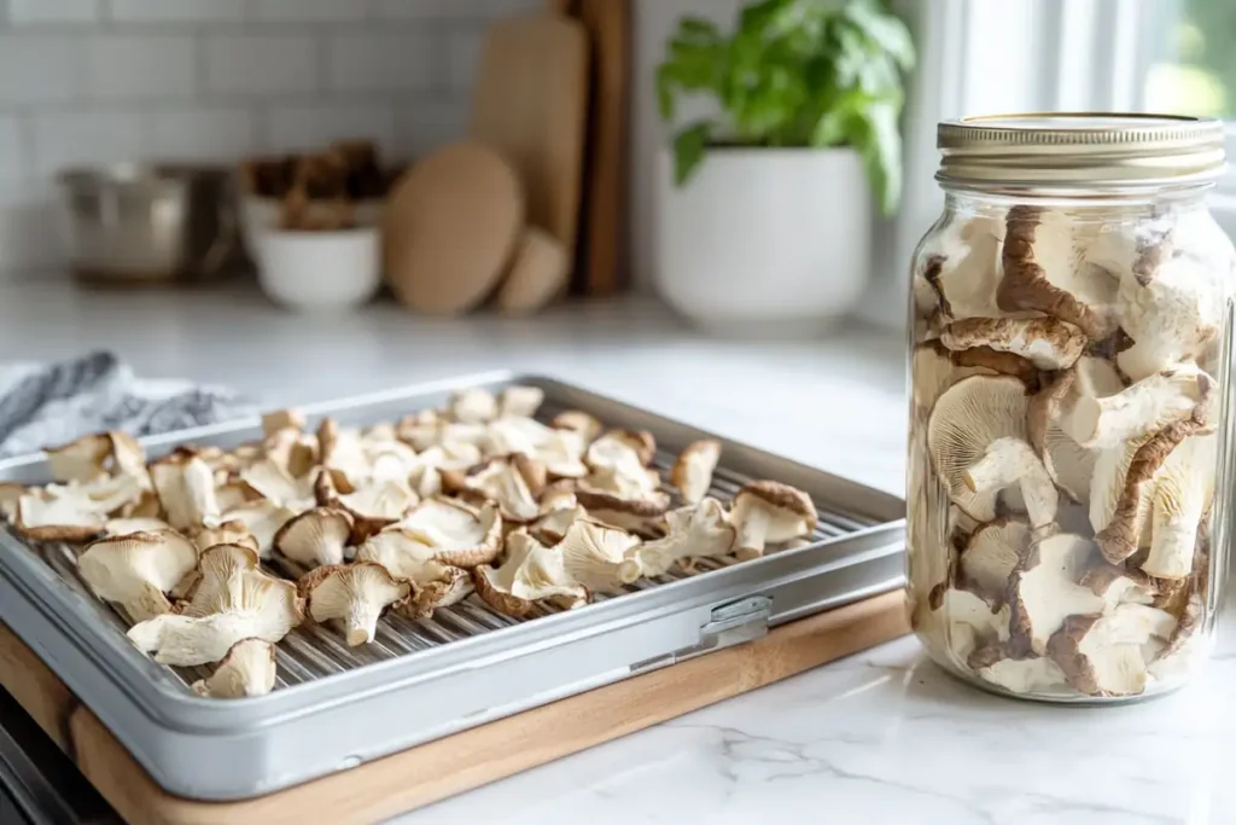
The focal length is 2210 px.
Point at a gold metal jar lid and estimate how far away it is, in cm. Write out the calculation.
Location: (1079, 152)
Opposite edges: (940, 152), (1223, 150)
Size in the image = √((1223 - 940)² + (152 - 150)²) = 283 px
Real size ≈ 9.0 cm
Depth = focal length × real size / size in the image = 2210 × 9.0 / 283 = 70.3 cm
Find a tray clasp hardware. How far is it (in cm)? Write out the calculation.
Location: (722, 631)
Opposite edges: (633, 670), (771, 605)
Size in the image = √((771 - 633)² + (670 - 605)²) = 153 px
Real size ≈ 5.2 cm
Depth = focal length × real size / size in the image = 2210 × 5.2 / 153 = 75.1 cm
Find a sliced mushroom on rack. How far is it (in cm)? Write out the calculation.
Location: (221, 611)
Opposite edges: (140, 649), (290, 581)
Size in the image = √((290 - 140)² + (649 - 581)²) = 165 px
Real size ≈ 5.5 cm
Depth = focal length × real size / size in the image = 2210 × 5.5 / 165 = 73.7 cm
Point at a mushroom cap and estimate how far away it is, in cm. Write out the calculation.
Location: (1020, 340)
Opposite edges: (943, 330), (1085, 346)
Size in the image = √((1085 - 943)² + (346 - 330)²) = 143 px
Real size ≈ 4.6 cm
Depth = focal length × real size / size in the image = 2210 × 4.6 / 143 = 71.1 cm
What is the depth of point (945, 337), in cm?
73.2
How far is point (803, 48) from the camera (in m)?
1.28
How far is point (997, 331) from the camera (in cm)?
71.2
